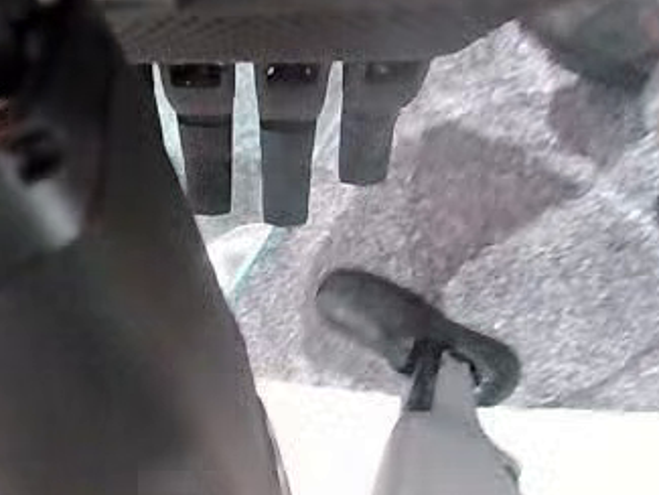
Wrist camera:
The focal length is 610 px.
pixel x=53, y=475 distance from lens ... 83 mm.
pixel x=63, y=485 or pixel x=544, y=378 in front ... Pixel x=63, y=485.
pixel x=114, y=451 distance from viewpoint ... 86 mm.
